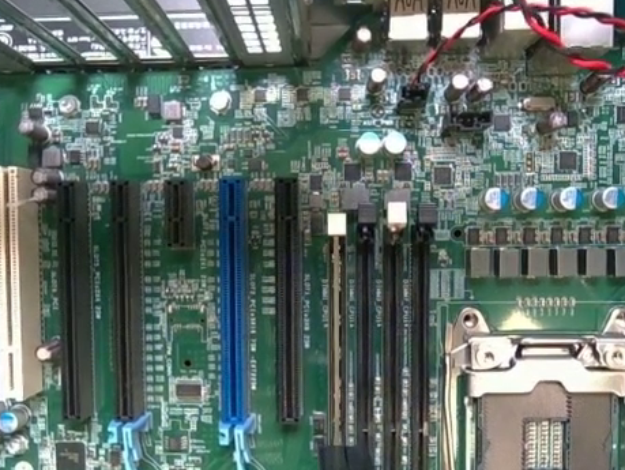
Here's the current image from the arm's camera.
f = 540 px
Q1. Can you estimate how far the point at x=369, y=286 is from the silver CPU socket seen at x=548, y=432?
A1. 8.7 cm

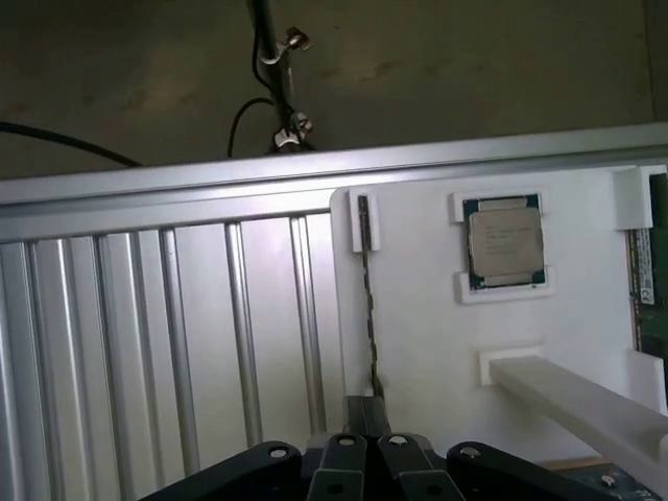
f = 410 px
Q2. Can you estimate how far the silver CPU chip seen at x=504, y=241 is from the white label seen at x=648, y=284?
A2. 9.0 cm

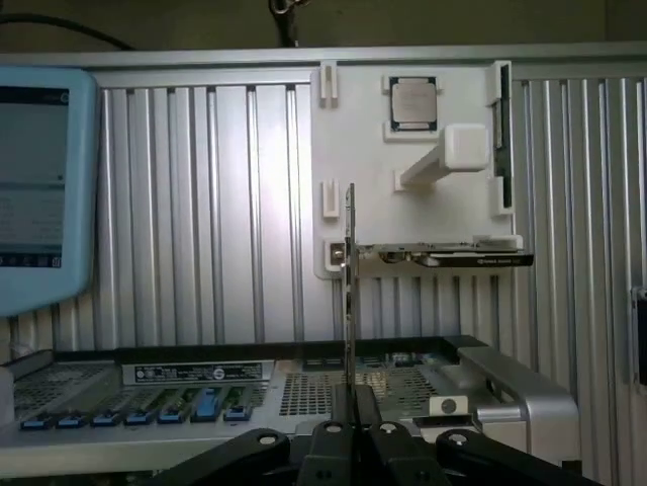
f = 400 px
Q3. Can you estimate how far the teach-pendant screen seen at x=39, y=183 is from the point at x=67, y=265?
A3. 8.0 cm

